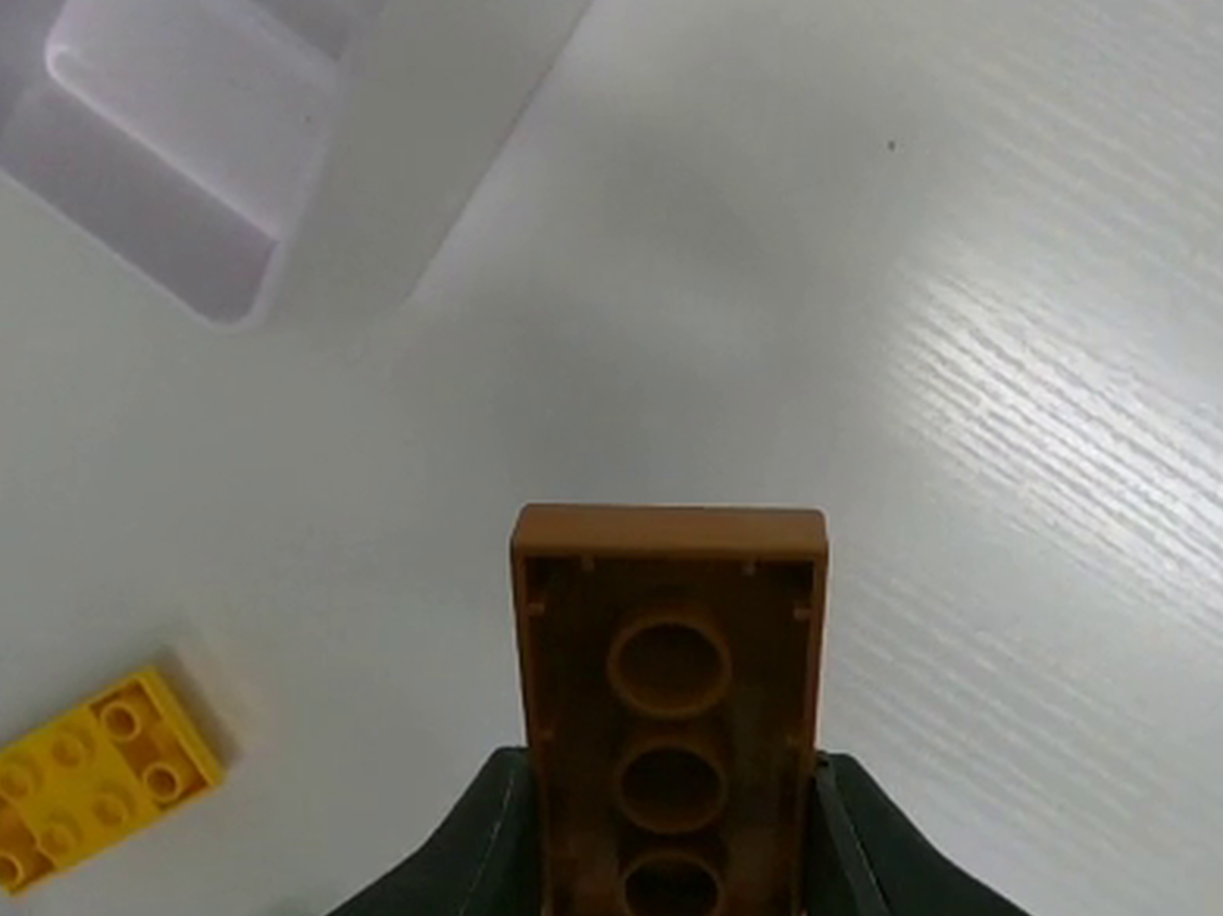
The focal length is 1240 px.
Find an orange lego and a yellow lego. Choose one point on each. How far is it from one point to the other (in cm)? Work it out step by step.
Orange lego: pixel (667, 623), depth: about 13.0 cm
Yellow lego: pixel (120, 764), depth: about 27.7 cm
Offset across the image: about 13.3 cm
Depth offset = 27.7 - 13.0 = 14.7 cm
Total distance = sqrt(offset across the image^2 + depth offset^2) = sqrt(13.3^2 + 14.7^2) = 19.8 cm
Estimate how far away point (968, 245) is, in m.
0.247
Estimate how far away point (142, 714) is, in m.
0.271
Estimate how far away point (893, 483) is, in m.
0.261
